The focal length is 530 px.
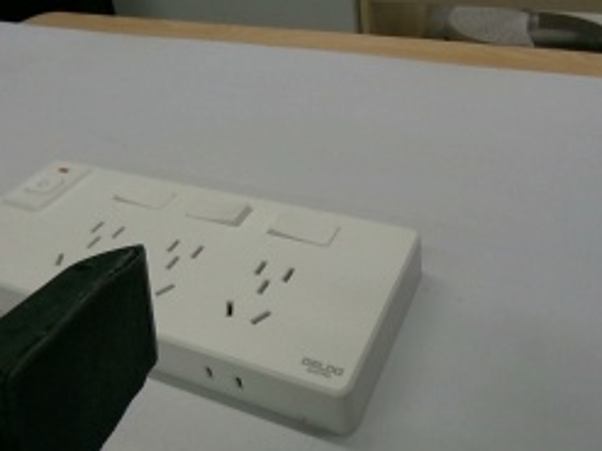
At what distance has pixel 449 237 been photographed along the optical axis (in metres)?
0.251

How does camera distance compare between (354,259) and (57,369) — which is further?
(354,259)

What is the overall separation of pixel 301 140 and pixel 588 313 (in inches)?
7.87

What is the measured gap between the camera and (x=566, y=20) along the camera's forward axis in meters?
1.751

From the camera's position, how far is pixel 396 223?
265 mm

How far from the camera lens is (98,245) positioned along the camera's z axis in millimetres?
243

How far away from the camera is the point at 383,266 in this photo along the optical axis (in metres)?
0.208

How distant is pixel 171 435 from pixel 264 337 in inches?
1.88

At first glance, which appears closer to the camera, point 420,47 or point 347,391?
point 347,391

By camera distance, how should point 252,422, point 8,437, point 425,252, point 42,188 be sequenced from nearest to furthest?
point 8,437 → point 252,422 → point 425,252 → point 42,188

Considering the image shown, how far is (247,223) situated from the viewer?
24.1cm

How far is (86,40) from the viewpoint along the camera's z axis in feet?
1.792

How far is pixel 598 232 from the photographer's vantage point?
239 millimetres

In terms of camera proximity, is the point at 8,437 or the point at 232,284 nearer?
the point at 8,437

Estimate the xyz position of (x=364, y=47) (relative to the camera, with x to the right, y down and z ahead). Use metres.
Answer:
(0.061, -0.168, 0.497)

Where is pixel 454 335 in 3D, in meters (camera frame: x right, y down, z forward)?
(0.062, 0.044, 0.206)

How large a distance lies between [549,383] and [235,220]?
5.72 inches

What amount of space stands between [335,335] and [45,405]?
12.8 cm

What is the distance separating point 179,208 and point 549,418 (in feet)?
0.591

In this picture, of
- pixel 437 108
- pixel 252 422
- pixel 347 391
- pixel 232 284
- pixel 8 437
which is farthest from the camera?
pixel 437 108

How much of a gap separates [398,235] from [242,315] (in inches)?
2.86

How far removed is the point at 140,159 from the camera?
0.347m

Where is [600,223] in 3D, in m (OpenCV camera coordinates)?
(0.146, -0.001, 0.245)
